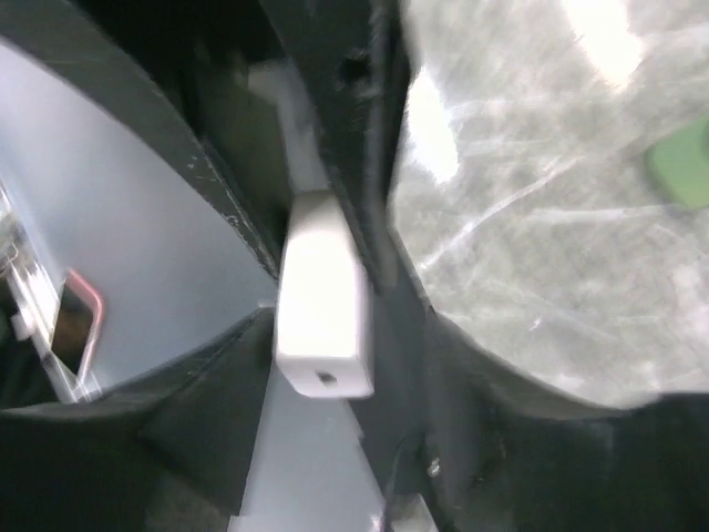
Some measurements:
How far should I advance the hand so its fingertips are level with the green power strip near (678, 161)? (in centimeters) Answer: about 12.7 cm
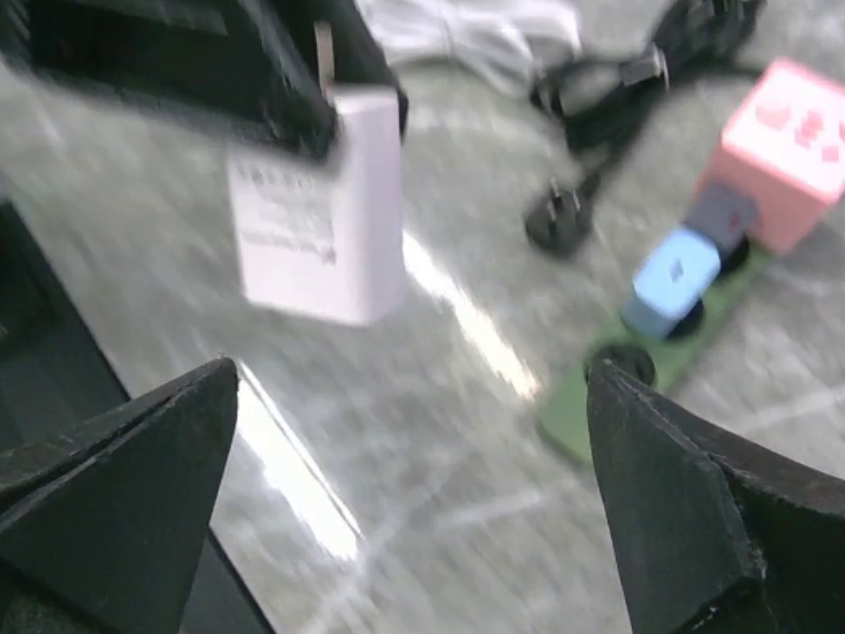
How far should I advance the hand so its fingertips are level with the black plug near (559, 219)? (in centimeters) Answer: about 19.8 cm
